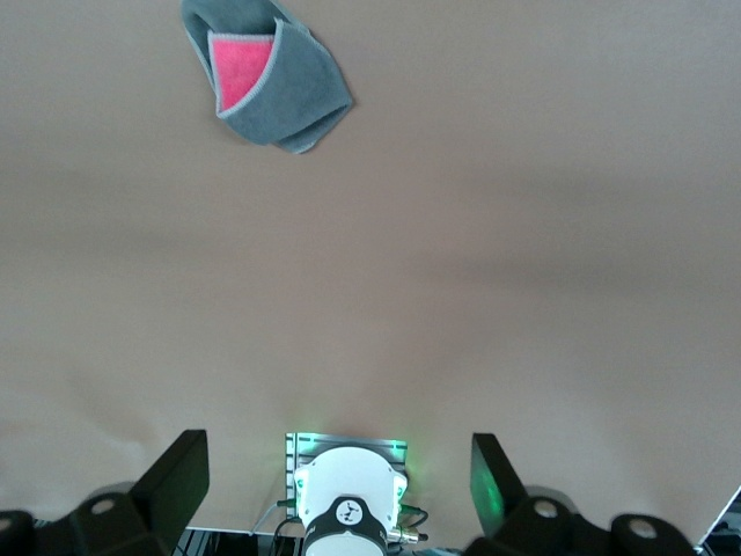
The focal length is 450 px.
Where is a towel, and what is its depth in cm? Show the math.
Location: (268, 73)
Edges: (212, 87), (324, 46)
Size in the image = √((324 − 212)² + (87 − 46)²) = 119 px
Actual size ≈ 12.3 cm
Depth = focal length × actual size / size in the image = 450 × 12.3 / 119 = 46.5 cm
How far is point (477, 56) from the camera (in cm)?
46.5
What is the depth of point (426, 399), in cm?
67.5
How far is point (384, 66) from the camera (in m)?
0.47
